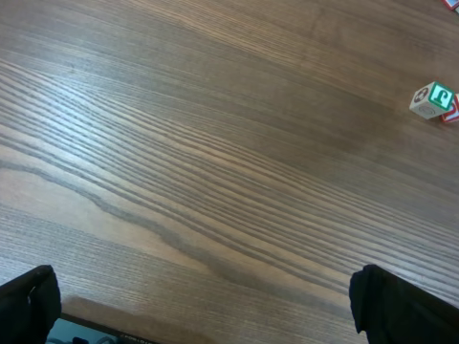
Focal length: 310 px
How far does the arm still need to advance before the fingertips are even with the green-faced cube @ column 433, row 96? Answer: About 305 mm.
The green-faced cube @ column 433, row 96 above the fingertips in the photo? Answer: Yes.
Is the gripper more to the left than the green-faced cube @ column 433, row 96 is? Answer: Yes
